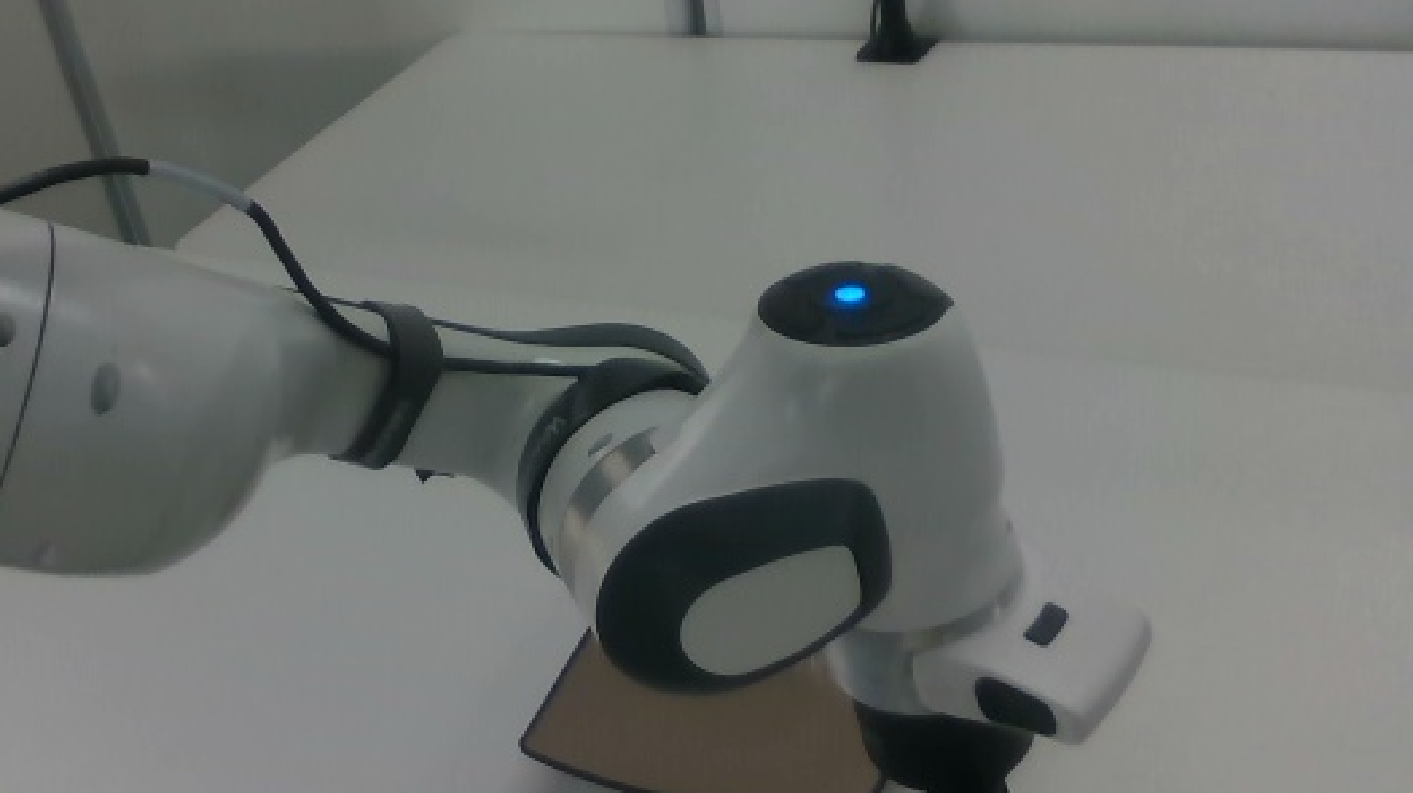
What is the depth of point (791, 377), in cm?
58.2
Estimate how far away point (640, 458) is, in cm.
60.5
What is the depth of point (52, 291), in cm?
48.8
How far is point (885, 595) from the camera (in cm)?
62.3
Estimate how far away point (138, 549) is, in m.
0.50
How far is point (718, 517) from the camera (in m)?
0.58
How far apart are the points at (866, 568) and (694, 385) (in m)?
0.11
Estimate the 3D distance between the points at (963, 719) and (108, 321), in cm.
38.4
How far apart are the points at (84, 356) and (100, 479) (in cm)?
3.7
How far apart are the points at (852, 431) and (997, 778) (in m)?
0.20
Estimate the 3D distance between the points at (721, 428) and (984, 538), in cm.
11.9
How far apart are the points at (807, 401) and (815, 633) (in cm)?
8.6
